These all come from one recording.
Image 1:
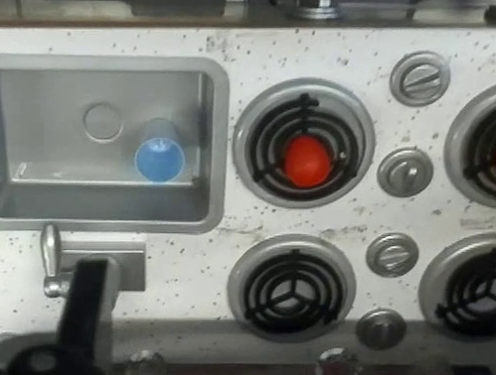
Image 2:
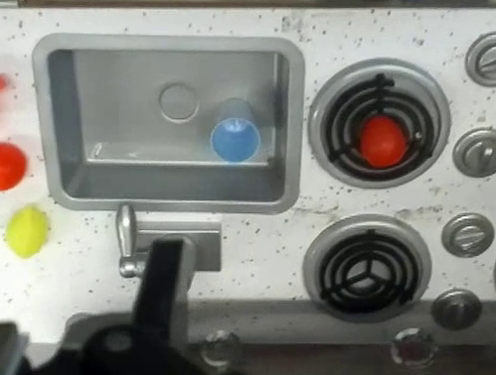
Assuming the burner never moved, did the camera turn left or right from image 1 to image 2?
Left.
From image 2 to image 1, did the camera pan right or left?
Right.
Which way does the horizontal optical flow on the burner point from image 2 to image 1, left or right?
Left.
